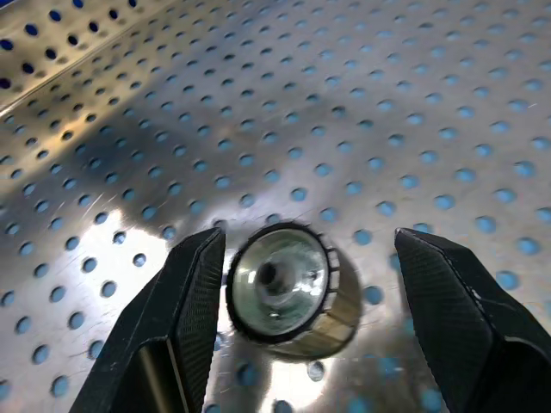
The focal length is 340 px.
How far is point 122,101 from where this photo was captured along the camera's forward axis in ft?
0.680

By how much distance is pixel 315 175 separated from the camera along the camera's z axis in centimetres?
14.8

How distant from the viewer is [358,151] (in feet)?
0.495

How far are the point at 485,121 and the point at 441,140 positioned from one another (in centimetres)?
2.3

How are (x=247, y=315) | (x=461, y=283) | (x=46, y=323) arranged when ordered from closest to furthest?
1. (x=461, y=283)
2. (x=247, y=315)
3. (x=46, y=323)

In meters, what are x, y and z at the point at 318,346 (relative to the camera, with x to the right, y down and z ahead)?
(0.015, 0.044, 0.105)

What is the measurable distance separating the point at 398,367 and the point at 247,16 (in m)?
0.213

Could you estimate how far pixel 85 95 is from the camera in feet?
0.721

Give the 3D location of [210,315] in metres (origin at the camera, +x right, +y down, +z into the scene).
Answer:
(-0.015, 0.027, 0.083)

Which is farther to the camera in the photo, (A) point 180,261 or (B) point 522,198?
(B) point 522,198

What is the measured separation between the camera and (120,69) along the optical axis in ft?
0.737

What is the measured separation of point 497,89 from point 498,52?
2.7 cm

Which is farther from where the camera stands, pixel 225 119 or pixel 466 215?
pixel 225 119

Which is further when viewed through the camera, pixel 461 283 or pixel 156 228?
pixel 156 228

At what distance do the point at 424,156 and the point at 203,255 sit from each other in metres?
0.108

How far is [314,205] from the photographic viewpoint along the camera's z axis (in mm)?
140

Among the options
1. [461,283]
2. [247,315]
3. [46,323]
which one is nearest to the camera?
[461,283]

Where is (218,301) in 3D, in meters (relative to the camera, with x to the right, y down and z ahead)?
(-0.014, 0.025, 0.090)

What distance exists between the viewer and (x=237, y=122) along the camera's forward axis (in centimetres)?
17.4

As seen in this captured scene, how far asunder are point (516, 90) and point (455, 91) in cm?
2.6

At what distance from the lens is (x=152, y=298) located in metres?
0.069

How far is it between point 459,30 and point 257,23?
0.379ft

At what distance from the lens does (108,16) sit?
0.228m
